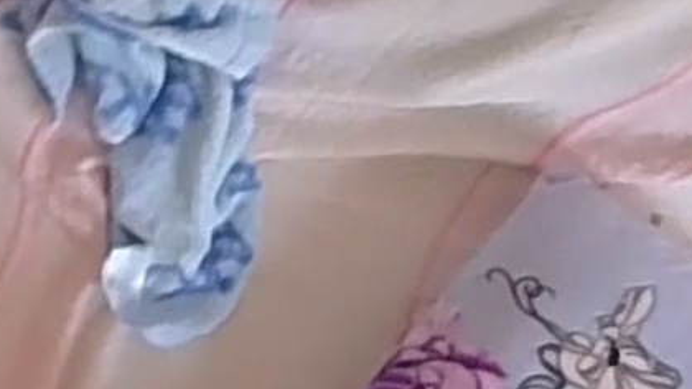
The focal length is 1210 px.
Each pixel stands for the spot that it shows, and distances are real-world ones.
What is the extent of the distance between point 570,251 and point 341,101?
0.198 m

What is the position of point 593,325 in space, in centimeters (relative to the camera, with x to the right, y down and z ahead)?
(16.6, 8.8, 81.4)

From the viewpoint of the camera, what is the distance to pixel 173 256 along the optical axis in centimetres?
85.4

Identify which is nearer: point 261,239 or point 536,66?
point 536,66

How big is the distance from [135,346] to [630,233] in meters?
0.351

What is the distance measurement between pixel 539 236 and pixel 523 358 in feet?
0.278

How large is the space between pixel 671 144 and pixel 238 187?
1.003 feet

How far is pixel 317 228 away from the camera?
887mm

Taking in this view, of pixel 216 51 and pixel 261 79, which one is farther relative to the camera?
pixel 261 79

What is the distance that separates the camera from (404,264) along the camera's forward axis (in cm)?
90.3

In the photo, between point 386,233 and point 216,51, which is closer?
point 216,51

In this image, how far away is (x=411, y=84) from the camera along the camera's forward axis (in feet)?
2.849

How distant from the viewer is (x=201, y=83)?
849mm

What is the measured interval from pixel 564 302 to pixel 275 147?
23.3cm

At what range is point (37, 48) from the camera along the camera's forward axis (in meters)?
0.840

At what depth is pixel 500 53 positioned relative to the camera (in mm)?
799

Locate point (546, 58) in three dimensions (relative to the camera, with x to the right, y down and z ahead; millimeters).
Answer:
(129, -88, 781)

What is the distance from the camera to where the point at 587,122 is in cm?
86.0

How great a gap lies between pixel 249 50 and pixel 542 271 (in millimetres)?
249

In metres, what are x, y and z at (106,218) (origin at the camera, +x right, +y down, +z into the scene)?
(-0.170, 0.017, 0.864)

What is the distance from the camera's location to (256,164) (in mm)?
873
